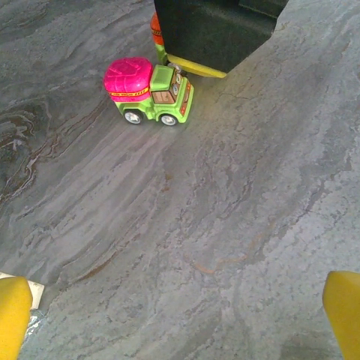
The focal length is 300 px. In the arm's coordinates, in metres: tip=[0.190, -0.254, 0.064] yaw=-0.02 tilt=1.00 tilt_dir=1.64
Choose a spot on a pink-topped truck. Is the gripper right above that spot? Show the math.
Pink-topped truck: at (147, 93)
Going straight down, the gripper lands at: (189, 312)
Error right in the image ≈ -0.019 m
Error up in the image ≈ 0.116 m
Image right, in the arm's axes = (cos(yaw), sin(yaw)) = (cos(-0.02), sin(-0.02)) = (1.000, -0.020)
Image up, in the arm's axes = (-sin(yaw), cos(yaw)) = (0.020, 1.000)
Move = error right * image right + error up * image up = -0.019 * (1.000, -0.020) + 0.116 * (0.020, 1.000) = (-0.017, 0.116) m
Target = tip + move = (0.190, -0.254) + (-0.017, 0.116) = (0.173, -0.138) m
Distance to move = sqrt((-0.017)^2 + 0.116^2) = 0.117 m
Lined up (within 0.02 m)? 0.117 >= 0.02, so no
